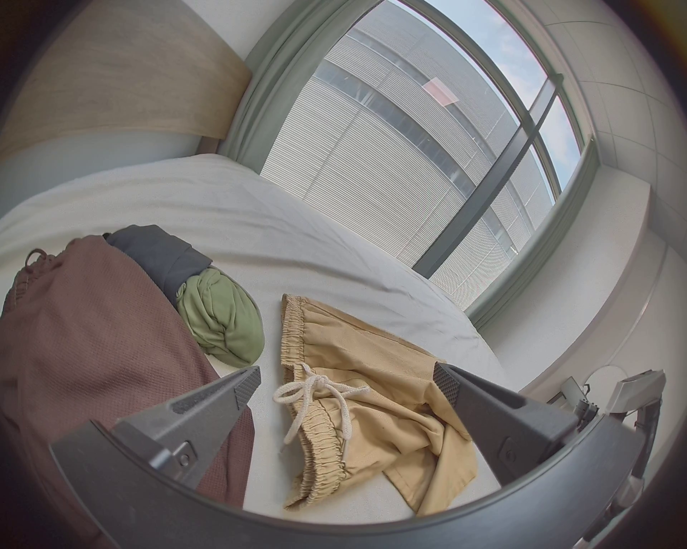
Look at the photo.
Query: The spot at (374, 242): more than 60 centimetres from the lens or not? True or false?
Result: true
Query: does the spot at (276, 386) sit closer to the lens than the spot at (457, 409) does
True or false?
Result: false
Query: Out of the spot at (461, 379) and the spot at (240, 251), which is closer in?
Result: the spot at (461, 379)
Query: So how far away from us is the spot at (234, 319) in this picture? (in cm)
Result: 19.4 centimetres
